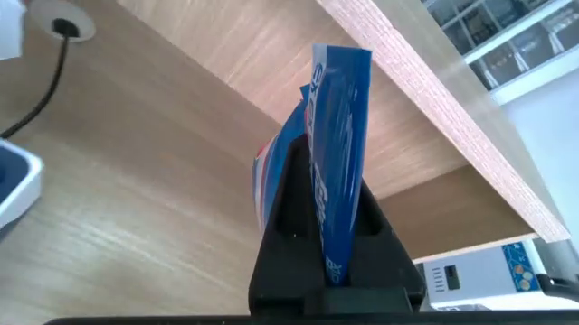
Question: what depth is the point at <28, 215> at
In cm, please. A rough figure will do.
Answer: 25 cm

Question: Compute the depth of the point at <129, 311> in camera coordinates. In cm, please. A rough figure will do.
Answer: 28 cm

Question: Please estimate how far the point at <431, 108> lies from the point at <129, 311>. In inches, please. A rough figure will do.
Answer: 13 in

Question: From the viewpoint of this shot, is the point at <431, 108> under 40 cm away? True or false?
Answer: true

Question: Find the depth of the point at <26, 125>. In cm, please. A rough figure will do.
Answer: 29 cm

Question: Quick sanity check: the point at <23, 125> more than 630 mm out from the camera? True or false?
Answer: false

